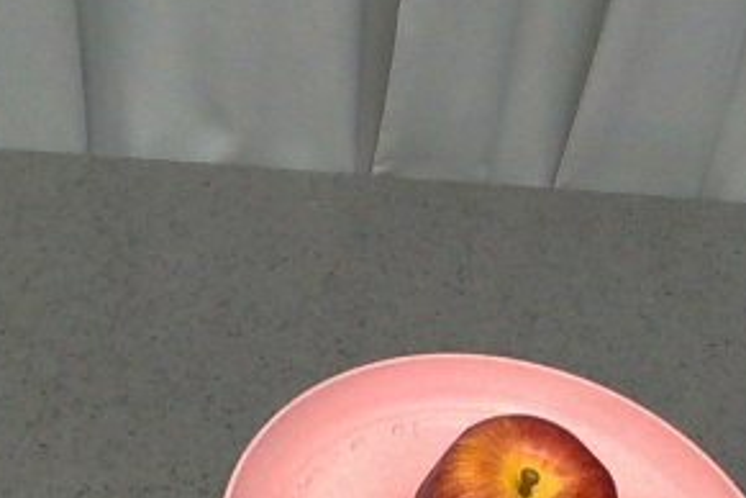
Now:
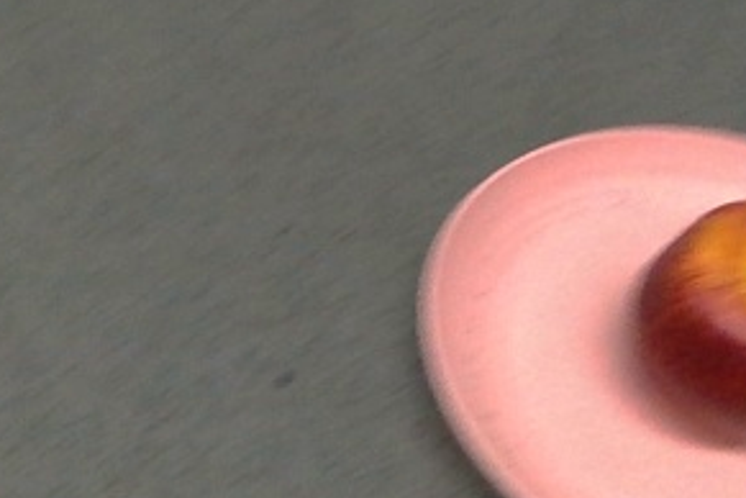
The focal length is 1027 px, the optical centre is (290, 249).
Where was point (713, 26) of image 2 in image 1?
[465, 253]
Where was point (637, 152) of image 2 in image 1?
[404, 379]
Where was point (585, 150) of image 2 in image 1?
[358, 382]
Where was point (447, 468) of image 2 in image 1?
out of view
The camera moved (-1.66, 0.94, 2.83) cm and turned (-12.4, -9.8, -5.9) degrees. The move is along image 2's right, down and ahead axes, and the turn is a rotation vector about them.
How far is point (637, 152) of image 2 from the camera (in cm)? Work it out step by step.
Match in image 1: (404, 379)
Lens distortion: small
Without the rotation = (404, 379) rotated by (12.4, 9.8, 5.9) degrees = (583, 177)
Disparity in x = 583 − 637 = -54 px
Pixels from centre = 583 − 290 = 293 px
Depth = (focal length × move right − pixels from centre × move ahead) ÷ disparity = (1027 × (-1.66) − 293 × 2.83) ÷ (-54) = (-1704.82 − 829.19) ÷ (-54) = -2534.01 ÷ (-54) = 46.9 cm
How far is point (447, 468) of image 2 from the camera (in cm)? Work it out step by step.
Match in image 1: out of view, so can't triangulate
Estimated depth ≈ 37.7 cm
